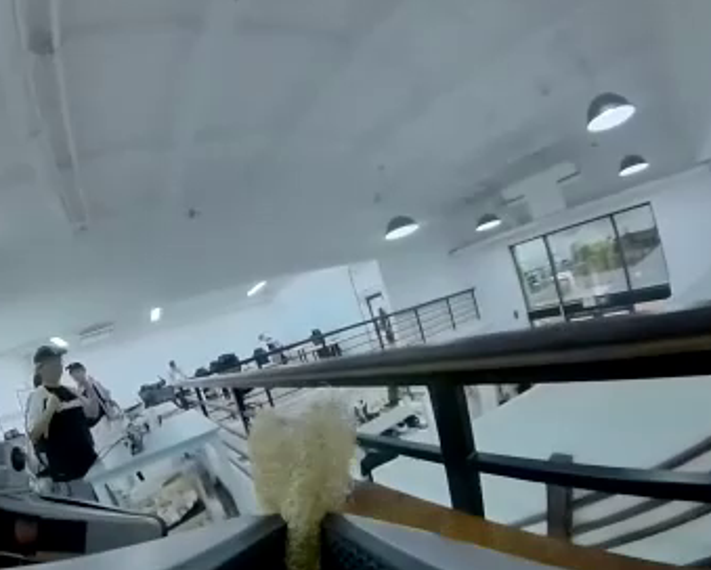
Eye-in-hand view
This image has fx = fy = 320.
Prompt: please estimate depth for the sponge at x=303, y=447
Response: Somewhere near 0.10 m.

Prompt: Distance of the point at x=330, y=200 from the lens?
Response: Approximately 5.24 m.

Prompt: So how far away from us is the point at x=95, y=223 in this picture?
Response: Roughly 3.42 m from the viewpoint.

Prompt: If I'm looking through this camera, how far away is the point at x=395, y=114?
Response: Maybe 3.97 m.

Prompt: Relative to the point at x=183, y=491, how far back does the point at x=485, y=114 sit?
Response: Looks like 2.98 m.

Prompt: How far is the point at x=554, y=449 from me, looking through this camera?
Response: Close to 1.70 m.

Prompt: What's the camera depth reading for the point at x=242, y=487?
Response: Its depth is about 1.88 m.

